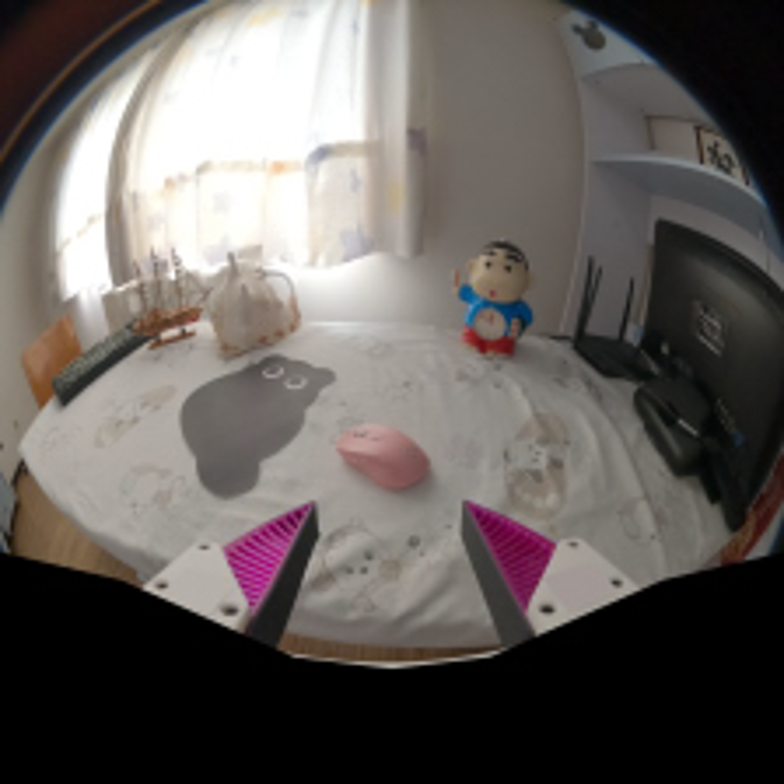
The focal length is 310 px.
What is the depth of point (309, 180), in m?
0.598
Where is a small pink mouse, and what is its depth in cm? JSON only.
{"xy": [386, 456], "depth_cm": 32.3}
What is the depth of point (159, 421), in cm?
37.1
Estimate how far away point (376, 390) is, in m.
0.478
